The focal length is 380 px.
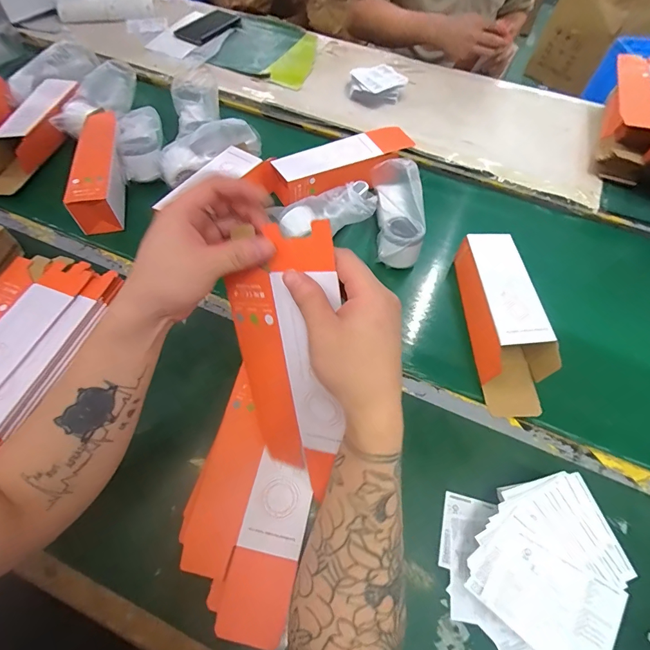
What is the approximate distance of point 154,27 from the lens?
33.06 inches

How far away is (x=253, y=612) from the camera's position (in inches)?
13.79

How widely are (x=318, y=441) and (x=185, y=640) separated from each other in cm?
21.2

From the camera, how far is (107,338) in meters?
0.301

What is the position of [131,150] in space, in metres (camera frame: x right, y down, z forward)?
(-0.294, -0.265, 0.580)

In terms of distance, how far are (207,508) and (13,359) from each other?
266 millimetres

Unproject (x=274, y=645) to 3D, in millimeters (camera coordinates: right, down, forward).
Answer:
(-45, 284, 338)

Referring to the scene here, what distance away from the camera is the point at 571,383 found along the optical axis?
22.54 inches

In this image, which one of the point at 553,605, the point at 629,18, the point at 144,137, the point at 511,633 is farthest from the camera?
the point at 629,18

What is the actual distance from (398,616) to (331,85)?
873mm

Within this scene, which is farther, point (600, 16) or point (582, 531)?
point (600, 16)

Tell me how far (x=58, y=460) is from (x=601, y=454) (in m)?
0.548

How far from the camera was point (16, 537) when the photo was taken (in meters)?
0.308

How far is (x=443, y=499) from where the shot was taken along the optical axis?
40.6cm

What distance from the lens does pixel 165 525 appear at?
391mm

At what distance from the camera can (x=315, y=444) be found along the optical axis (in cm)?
36.6

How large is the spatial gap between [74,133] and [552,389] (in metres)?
0.859

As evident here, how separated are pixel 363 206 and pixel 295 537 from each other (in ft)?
1.397

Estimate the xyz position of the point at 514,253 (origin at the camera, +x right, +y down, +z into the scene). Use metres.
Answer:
(0.257, -0.097, 0.517)

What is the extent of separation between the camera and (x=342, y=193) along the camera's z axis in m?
0.578

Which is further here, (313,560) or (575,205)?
(575,205)

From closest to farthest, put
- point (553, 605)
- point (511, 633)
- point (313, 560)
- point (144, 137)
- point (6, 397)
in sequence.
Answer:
point (313, 560), point (553, 605), point (511, 633), point (6, 397), point (144, 137)

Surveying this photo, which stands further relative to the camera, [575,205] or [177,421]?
[575,205]
